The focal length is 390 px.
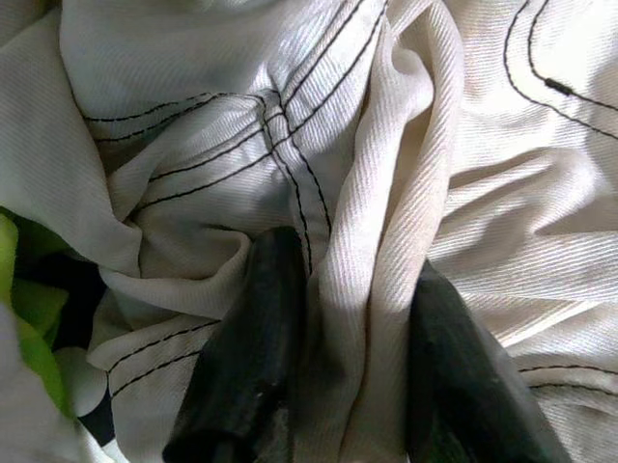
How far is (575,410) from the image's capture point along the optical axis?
82 mm

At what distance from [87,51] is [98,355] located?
0.07 m

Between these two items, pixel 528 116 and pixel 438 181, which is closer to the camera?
pixel 438 181

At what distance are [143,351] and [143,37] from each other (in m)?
0.07

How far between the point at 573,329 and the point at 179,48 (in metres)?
0.10

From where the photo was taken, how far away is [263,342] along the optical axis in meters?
0.06

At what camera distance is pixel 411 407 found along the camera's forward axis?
6.5 centimetres

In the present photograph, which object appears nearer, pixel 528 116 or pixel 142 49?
pixel 142 49

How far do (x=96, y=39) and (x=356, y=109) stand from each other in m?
0.05

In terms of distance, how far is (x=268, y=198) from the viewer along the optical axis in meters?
0.09

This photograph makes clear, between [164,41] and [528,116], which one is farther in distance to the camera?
[528,116]

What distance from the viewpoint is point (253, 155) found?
0.09 m

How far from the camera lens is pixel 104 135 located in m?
0.09

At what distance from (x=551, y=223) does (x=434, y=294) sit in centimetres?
4.4

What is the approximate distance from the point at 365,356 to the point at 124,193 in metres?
0.06

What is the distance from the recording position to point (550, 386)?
85 millimetres

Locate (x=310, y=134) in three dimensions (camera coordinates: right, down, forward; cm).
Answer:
(0.1, -2.0, 8.3)

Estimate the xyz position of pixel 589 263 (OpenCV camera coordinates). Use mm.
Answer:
(61, 8, 83)

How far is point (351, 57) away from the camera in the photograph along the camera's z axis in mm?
76

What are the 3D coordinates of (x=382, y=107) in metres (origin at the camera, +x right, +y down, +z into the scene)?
(0.014, -0.023, 0.074)

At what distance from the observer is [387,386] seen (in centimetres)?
6.9
